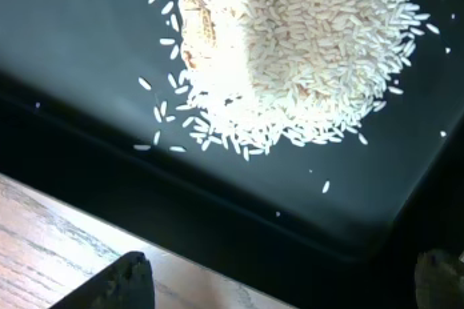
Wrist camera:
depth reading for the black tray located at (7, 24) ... 175 millimetres
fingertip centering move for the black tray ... left 112 millimetres; up 30 millimetres
